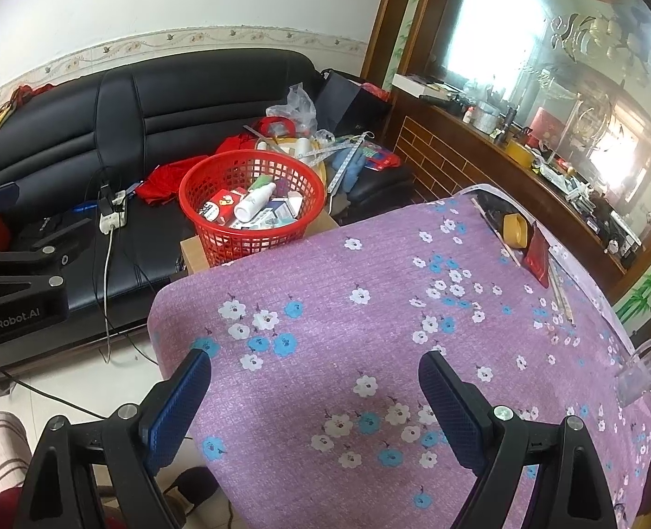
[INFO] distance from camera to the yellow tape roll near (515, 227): 472 mm
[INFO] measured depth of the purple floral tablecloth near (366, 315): 314 mm
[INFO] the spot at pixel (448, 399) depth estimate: 82 mm
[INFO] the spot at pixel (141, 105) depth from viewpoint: 783 mm
